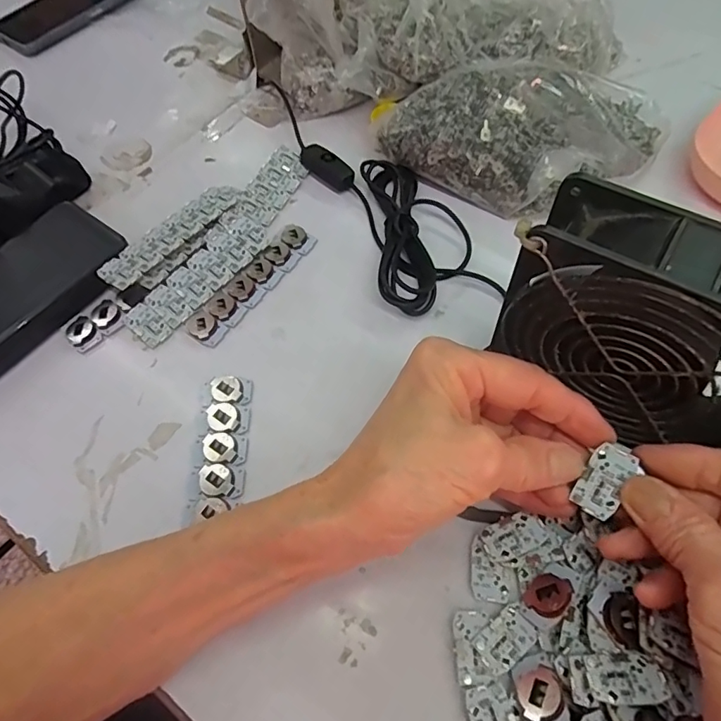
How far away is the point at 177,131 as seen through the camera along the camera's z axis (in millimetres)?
439

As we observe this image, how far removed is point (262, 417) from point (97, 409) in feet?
0.33

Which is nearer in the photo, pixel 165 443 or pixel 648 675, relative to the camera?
pixel 648 675

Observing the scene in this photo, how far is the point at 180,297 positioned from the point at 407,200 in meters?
0.17

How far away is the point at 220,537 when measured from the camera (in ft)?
0.64

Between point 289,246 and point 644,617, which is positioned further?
point 289,246

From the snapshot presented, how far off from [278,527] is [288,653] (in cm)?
8.3

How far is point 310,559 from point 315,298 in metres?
0.18

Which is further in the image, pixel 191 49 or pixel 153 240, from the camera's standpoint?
pixel 191 49

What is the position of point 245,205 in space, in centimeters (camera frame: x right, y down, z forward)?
(-8.3, -11.1, 36.5)

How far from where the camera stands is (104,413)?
0.30 m

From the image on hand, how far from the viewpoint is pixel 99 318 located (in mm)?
329

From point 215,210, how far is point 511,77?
0.749ft

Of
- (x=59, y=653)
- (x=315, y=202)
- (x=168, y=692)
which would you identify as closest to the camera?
(x=59, y=653)

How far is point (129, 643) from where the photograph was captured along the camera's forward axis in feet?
0.65

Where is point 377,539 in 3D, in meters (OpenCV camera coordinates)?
(0.006, 0.066, 0.189)

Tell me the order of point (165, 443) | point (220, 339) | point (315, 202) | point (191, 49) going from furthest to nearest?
point (191, 49) → point (315, 202) → point (220, 339) → point (165, 443)

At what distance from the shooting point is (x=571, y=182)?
214mm

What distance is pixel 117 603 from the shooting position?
196mm

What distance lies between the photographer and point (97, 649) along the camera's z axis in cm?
19.7

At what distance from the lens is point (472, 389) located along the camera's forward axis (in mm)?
208

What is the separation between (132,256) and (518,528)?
28.4 cm

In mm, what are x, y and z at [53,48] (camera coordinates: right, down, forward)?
(-315, -320, 521)
